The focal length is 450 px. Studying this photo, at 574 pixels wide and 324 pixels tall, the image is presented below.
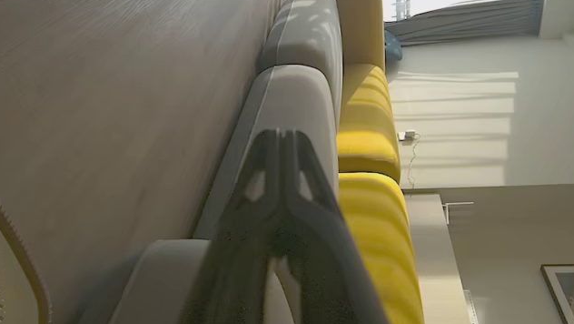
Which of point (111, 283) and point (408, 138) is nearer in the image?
point (111, 283)

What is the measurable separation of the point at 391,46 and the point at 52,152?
3.248 m

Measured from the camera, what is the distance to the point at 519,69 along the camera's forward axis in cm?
349.2

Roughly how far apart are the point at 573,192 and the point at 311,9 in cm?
182.7

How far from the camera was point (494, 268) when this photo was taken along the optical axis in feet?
8.385

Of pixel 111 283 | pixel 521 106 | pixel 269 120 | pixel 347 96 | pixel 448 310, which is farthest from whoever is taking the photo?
pixel 521 106

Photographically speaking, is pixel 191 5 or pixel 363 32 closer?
pixel 191 5

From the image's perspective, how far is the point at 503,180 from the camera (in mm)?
2517

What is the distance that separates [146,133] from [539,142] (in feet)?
8.503

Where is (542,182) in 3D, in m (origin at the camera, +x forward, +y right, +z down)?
(2.503, 1.428, 0.114)

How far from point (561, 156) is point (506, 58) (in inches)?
51.03

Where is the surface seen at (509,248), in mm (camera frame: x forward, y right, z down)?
(2649, 1287, 491)

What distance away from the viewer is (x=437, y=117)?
3014 millimetres

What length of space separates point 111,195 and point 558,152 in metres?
2.704

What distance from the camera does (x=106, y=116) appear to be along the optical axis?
86.2cm

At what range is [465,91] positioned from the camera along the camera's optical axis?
3272 mm

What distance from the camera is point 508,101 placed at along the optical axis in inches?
123.62

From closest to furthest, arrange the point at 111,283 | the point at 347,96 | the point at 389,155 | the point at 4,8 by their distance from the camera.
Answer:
the point at 4,8, the point at 111,283, the point at 389,155, the point at 347,96

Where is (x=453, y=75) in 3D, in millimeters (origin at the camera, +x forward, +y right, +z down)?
(3449, 1319, -683)

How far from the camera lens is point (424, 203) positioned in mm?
2406

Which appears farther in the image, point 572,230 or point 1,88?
point 572,230

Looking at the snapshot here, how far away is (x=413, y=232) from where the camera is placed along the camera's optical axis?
7.427ft

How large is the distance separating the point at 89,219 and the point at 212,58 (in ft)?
2.562
